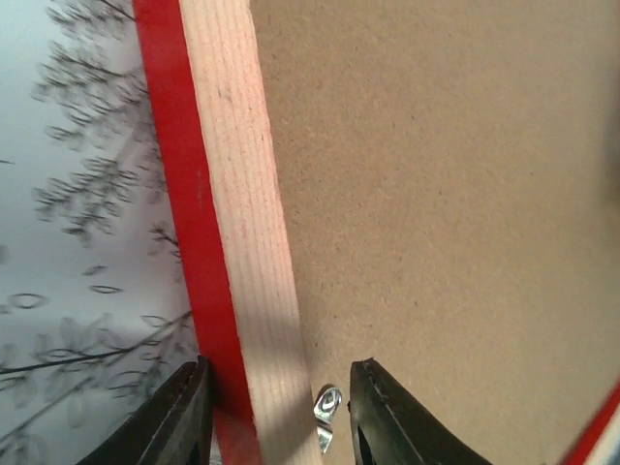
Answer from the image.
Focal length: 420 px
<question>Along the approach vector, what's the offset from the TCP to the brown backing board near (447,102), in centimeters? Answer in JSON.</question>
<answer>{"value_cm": 8.7}</answer>
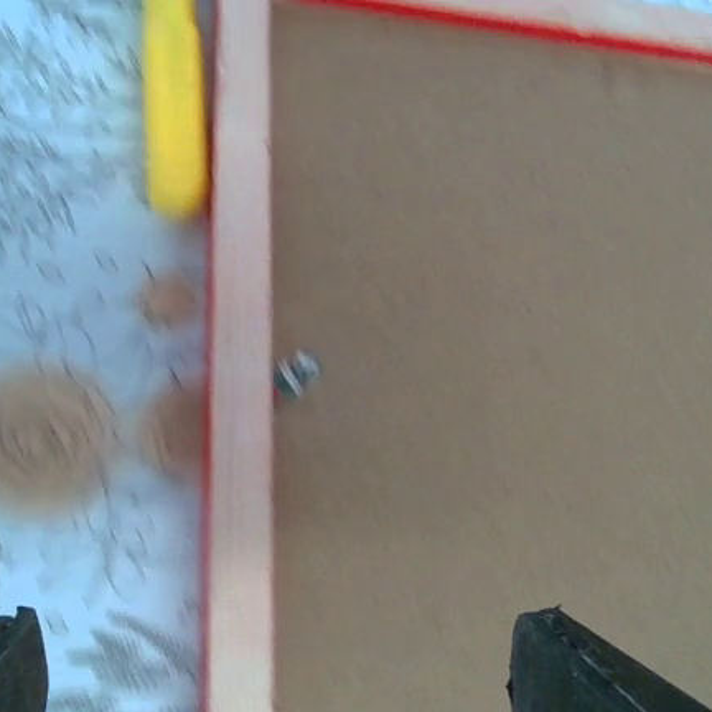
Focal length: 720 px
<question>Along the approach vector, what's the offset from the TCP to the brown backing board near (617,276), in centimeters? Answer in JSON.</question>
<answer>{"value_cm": 16.1}</answer>
